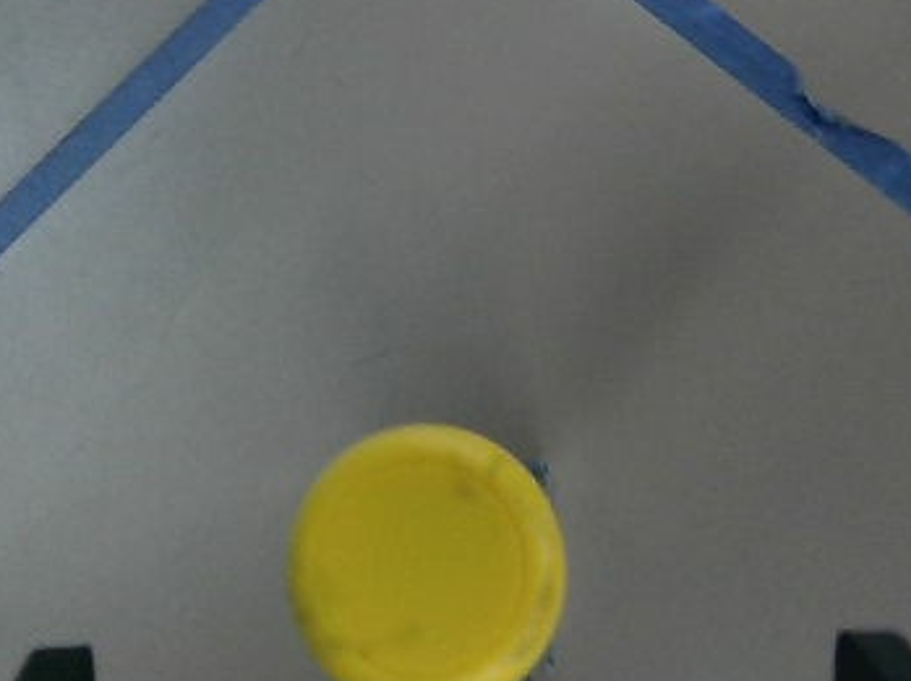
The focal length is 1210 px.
jaw alignment to the yellow cap:
0.4 centimetres to the left, then 1.6 centimetres up
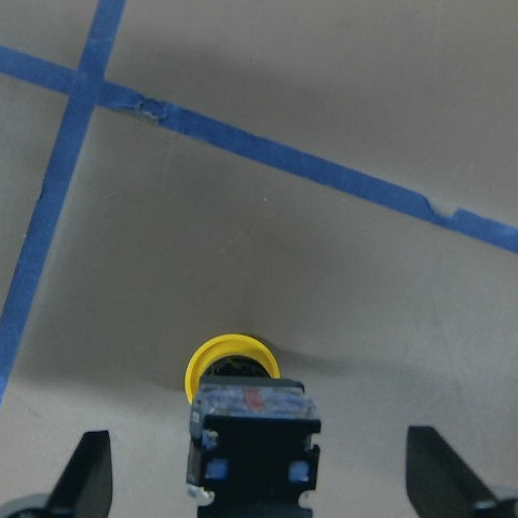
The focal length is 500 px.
jaw alignment to the yellow cap:
0.9 centimetres to the left, then 1.9 centimetres up
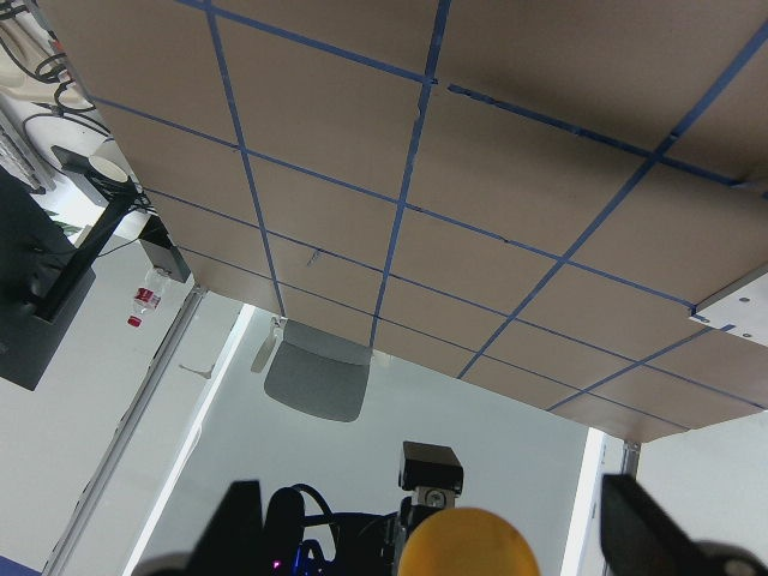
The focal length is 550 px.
jaw alignment to the yellow cap:
1.2 centimetres to the right, then 2.6 centimetres down
